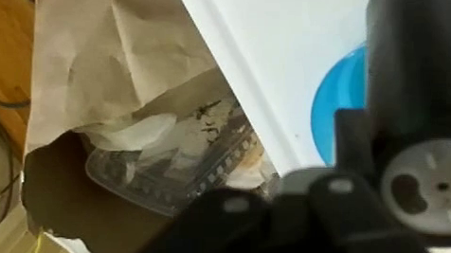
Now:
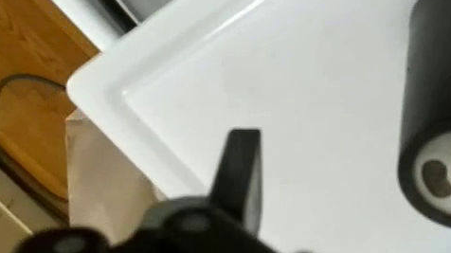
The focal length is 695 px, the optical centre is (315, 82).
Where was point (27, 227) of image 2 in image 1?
out of view
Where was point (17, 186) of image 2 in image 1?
out of view
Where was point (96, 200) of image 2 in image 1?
[62, 28]
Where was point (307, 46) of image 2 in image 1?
out of view
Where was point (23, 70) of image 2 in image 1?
out of view
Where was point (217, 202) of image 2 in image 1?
on the gripper
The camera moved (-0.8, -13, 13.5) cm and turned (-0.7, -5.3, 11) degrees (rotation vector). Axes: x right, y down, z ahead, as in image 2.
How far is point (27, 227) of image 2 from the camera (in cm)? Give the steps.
Match in image 1: out of view, so can't triangulate
Estimated depth ≈ 168.3 cm
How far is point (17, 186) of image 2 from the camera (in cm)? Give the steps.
Match in image 1: out of view, so can't triangulate
Estimated depth ≈ 172.0 cm
